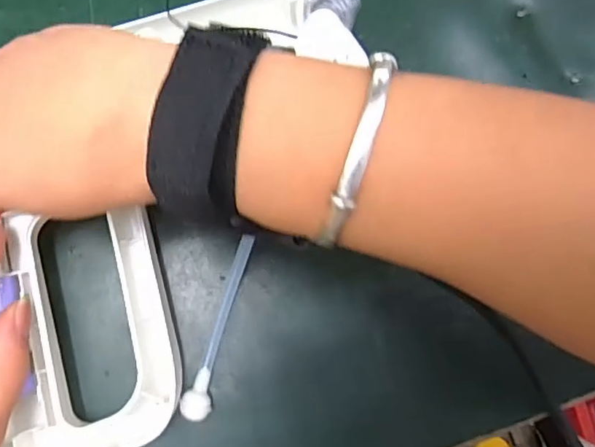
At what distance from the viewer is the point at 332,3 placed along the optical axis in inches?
9.96

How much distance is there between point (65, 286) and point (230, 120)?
5.86 inches

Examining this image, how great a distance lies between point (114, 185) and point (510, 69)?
212 millimetres

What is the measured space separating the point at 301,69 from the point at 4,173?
0.103 metres

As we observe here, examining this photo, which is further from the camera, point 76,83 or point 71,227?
point 71,227

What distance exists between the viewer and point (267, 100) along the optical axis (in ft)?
0.505

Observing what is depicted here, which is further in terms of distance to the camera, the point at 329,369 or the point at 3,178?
the point at 329,369

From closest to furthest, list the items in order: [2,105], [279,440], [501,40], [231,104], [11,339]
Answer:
[231,104]
[2,105]
[11,339]
[279,440]
[501,40]

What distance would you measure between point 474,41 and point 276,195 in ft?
0.594

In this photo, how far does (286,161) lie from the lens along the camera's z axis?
15.5 cm

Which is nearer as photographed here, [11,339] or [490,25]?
[11,339]

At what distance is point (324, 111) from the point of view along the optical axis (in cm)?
15.4

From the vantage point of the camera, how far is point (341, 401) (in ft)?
0.839

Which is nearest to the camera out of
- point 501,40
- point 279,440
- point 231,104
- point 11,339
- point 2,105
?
point 231,104

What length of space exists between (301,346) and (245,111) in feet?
0.455

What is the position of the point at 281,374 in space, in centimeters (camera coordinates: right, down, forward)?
(-0.8, 7.0, 25.5)

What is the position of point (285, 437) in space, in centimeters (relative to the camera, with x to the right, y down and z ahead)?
(-0.6, 9.7, 24.8)

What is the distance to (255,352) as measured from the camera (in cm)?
25.5

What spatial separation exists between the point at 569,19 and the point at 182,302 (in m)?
0.253

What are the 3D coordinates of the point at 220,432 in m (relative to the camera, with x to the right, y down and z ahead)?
(-0.036, 0.094, 0.246)

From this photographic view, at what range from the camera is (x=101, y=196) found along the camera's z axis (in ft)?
0.570

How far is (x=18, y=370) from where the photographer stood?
0.207 meters

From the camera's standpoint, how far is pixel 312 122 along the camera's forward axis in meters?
0.153
